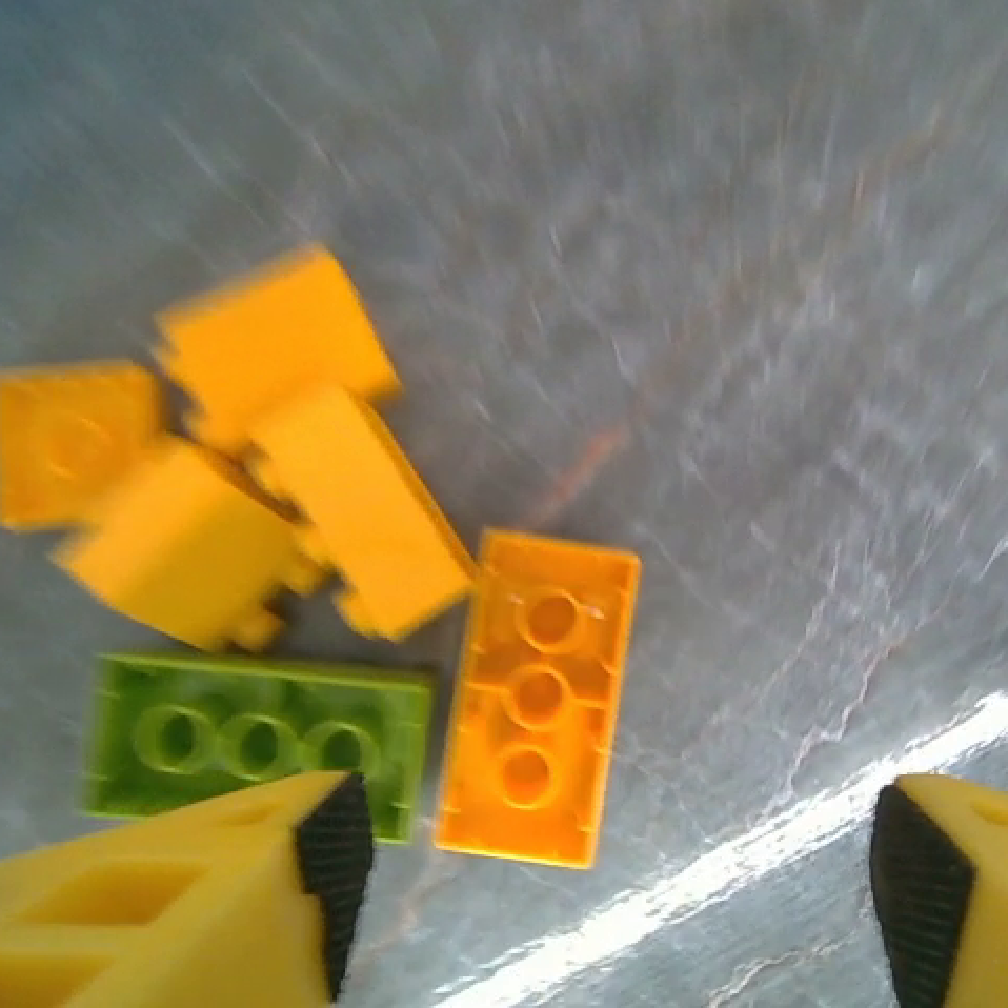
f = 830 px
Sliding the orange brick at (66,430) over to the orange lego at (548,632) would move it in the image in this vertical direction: down.
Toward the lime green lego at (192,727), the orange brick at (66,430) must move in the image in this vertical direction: down.
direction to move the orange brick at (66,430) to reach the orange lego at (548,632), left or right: right
